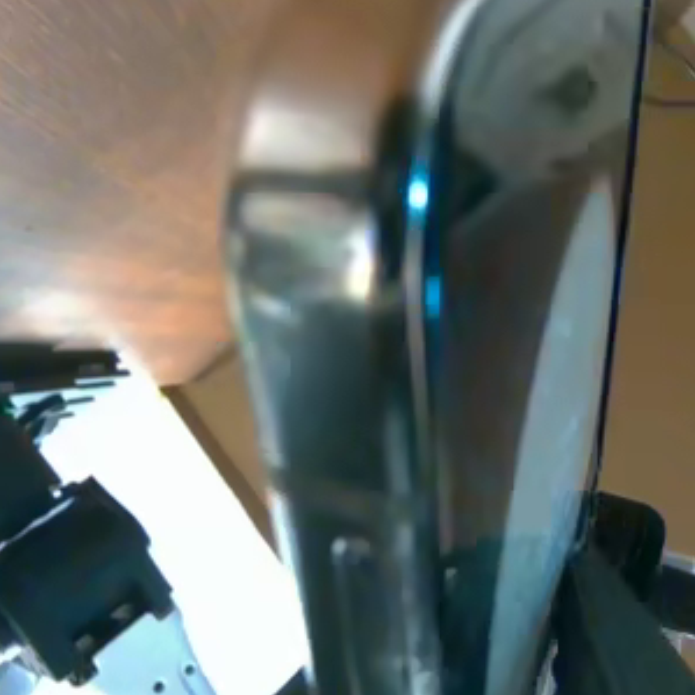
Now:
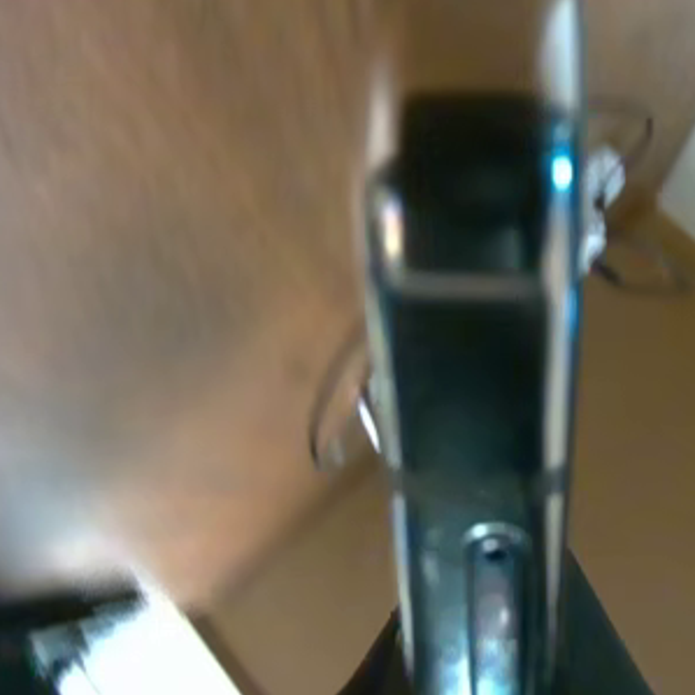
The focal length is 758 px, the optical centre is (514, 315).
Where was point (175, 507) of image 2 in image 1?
[152, 273]
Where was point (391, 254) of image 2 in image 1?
moved
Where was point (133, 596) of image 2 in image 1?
[110, 358]
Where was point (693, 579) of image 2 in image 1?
[660, 406]
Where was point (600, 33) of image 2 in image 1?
out of view
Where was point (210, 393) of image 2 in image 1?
[191, 150]
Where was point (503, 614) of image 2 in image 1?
moved
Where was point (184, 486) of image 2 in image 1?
[162, 252]
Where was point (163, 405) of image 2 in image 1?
[139, 154]
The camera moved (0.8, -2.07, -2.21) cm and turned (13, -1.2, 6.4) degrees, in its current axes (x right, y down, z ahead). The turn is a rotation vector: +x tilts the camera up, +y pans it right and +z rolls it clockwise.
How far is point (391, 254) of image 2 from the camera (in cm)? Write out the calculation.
Match in image 1: it moved, so can't triangulate
Estimated depth: about 5.1 cm
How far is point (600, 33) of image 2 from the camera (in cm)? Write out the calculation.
Match in image 1: out of view, so can't triangulate
Estimated depth: about 46.0 cm
